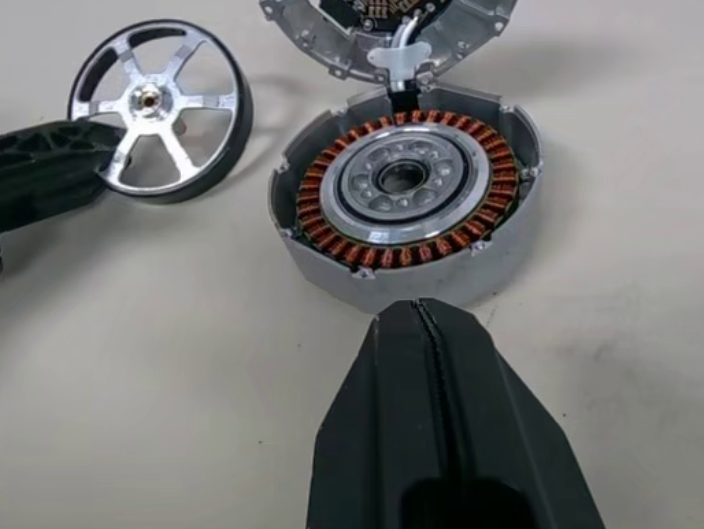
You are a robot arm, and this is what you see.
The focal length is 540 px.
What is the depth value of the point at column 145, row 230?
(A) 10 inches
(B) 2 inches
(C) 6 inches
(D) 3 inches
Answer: (A) 10 inches
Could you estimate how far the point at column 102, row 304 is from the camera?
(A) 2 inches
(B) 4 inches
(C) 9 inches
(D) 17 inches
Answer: (C) 9 inches
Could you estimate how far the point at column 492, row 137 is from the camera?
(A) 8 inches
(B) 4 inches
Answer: (A) 8 inches
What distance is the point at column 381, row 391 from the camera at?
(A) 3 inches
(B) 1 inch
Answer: (A) 3 inches
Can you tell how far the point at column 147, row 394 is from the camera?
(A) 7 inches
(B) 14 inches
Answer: (A) 7 inches
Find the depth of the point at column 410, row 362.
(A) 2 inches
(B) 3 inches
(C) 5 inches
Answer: (B) 3 inches
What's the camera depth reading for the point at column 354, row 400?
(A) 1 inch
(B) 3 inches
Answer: (B) 3 inches
